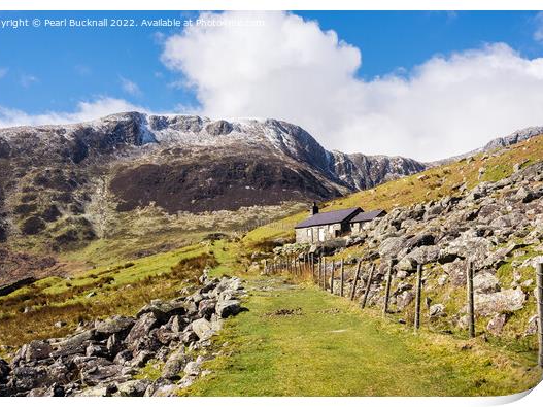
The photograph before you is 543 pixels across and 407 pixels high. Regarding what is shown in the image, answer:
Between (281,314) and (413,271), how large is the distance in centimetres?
860

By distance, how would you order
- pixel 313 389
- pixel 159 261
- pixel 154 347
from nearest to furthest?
pixel 313 389 → pixel 154 347 → pixel 159 261

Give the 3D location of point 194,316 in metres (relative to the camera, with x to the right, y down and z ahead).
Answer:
(-4.81, 7.07, 30.92)

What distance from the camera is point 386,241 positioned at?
4512cm

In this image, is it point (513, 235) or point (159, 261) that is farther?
point (159, 261)

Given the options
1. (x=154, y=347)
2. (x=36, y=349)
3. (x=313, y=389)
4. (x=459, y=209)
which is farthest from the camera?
(x=459, y=209)

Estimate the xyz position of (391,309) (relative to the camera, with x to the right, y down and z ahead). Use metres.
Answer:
(6.25, 5.55, 25.58)

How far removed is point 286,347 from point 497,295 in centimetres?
898

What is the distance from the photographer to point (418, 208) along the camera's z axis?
2227 inches

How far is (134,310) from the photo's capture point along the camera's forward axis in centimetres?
4287

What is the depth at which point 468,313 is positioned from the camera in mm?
19010

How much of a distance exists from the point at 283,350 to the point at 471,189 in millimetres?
47602

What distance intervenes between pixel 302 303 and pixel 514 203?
17.9 metres

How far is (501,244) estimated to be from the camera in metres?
26.2

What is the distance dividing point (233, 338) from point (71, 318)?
25691 millimetres

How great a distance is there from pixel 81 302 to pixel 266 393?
3889 cm

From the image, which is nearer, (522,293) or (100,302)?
(522,293)

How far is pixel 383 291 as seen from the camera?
2889cm

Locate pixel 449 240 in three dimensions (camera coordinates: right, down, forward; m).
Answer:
(11.90, 2.48, 32.54)

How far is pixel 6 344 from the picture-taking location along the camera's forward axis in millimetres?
36965

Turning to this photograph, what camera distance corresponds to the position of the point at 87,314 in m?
43.4

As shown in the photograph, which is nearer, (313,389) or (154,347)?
(313,389)

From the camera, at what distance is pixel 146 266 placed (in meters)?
71.9
